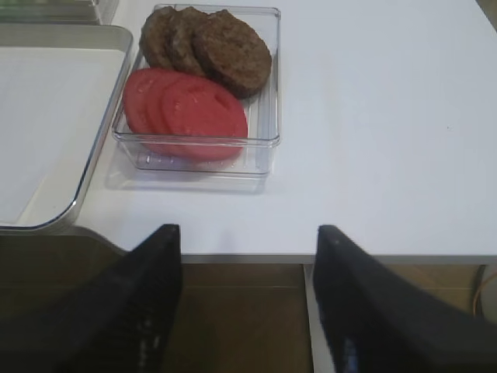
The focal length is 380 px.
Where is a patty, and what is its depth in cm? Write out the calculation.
Position in the image: (231, 54)
Edges: (202, 24), (263, 85)
Span in the image = sqrt((263 - 202)^2 + (85 - 24)^2) = 86 px
Actual span: about 7.8 cm
Depth = focal length * actual span / span in the image = 380 * 7.8 / 86 = 34.5 cm
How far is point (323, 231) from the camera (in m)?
0.113
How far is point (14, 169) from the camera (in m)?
0.325
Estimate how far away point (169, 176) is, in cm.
32.7
